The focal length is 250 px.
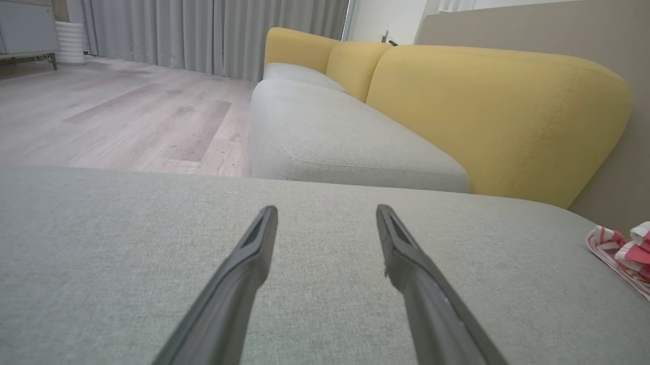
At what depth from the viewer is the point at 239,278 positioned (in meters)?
0.07

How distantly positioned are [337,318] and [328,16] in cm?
368.5

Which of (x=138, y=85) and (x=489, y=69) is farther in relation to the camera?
(x=138, y=85)

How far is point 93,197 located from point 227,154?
103.6cm

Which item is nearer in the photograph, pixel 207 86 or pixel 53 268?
pixel 53 268

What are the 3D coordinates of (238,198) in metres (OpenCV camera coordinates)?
(-0.098, 0.006, 0.283)

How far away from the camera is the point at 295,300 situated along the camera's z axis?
0.574ft

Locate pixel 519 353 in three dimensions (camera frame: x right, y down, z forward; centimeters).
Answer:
(13.9, 11.5, 17.1)

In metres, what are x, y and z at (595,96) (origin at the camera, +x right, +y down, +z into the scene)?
(0.625, -0.225, 0.539)

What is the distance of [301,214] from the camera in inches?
10.74

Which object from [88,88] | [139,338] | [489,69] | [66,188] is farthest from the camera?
[88,88]

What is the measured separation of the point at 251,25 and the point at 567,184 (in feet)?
11.13

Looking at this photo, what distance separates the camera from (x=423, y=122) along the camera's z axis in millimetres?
987

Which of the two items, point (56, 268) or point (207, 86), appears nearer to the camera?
point (56, 268)

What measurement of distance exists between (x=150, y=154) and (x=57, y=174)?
0.94 metres

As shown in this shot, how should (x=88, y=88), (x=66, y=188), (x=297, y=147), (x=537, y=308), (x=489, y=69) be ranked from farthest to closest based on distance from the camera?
(x=88, y=88), (x=489, y=69), (x=297, y=147), (x=66, y=188), (x=537, y=308)

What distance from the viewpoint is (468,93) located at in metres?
0.79

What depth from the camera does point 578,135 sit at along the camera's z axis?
1.898 ft

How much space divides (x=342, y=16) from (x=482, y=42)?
8.334 ft

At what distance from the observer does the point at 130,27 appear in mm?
2663

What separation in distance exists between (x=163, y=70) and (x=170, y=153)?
87.90 inches

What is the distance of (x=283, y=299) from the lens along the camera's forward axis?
174 mm

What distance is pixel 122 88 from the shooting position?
1.83m
